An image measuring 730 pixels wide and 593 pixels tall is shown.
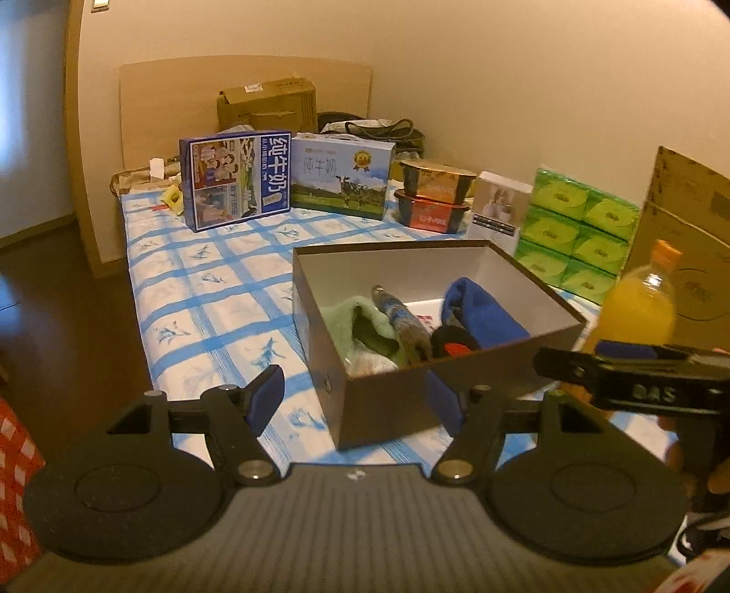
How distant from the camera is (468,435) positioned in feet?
0.233

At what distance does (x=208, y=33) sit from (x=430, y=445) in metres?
1.696

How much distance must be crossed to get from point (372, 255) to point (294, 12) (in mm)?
1577

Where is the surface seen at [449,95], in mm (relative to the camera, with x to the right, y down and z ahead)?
(435, -903, 1363)

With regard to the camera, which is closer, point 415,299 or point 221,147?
point 415,299

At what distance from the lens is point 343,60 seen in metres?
1.568

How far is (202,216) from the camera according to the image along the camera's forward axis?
74.7cm

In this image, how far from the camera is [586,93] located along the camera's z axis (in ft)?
2.860

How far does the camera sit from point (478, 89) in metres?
1.237

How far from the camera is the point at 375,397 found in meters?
0.289

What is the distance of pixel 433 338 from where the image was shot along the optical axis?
0.407 m

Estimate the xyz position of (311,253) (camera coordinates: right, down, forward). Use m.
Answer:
(-0.062, -0.049, 0.468)

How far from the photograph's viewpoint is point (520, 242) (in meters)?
0.715

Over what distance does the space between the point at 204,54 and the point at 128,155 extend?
1.846 ft

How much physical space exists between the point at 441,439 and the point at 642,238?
24.15 inches

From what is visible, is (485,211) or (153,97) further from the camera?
(153,97)

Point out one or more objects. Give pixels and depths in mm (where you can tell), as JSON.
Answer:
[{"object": "brown cardboard box", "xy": [388, 402], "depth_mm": 300}, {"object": "green towel", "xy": [365, 329], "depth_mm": 441}, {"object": "blue cloth", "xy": [484, 310], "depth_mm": 470}, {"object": "striped knitted sock", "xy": [402, 319], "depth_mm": 410}, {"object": "clear packet", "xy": [370, 363]}, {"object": "bench", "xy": [205, 310], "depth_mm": 504}]

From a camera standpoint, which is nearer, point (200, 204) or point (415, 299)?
point (415, 299)
